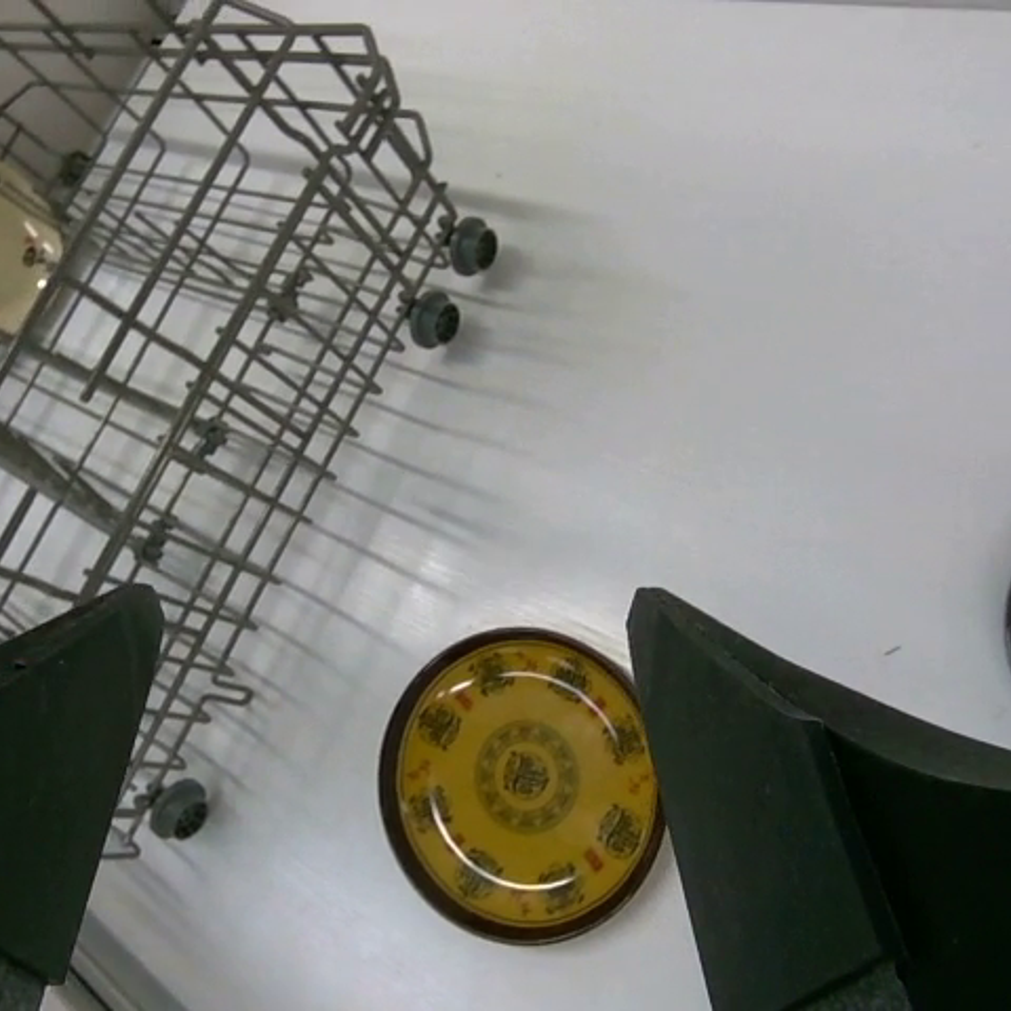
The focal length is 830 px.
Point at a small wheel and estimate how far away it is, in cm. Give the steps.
Location: (434, 316)
Edges: (415, 302), (452, 340)
Size in the image = √((452 - 415)² + (340 - 302)²) = 53 px
Physical size ≈ 3.3 cm
Depth = focal length × physical size / size in the image = 830 × 3.3 / 53 = 51.7 cm
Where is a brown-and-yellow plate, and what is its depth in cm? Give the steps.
Location: (519, 780)
Edges: (481, 635), (552, 939)
Size in the image = √((552 - 481)² + (939 - 635)²) = 312 px
Physical size ≈ 14.8 cm
Depth = focal length × physical size / size in the image = 830 × 14.8 / 312 = 39.4 cm
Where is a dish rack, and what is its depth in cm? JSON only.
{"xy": [289, 226], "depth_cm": 38.6}
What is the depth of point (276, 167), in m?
0.653
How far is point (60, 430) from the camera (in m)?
0.658
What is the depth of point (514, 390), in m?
0.498
